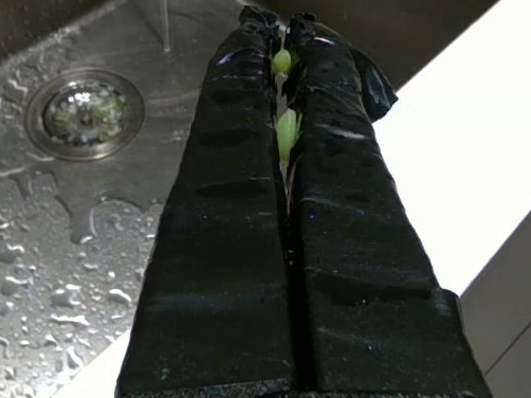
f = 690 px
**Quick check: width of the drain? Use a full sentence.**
Width-wise, the drain comes in at 117 millimeters.

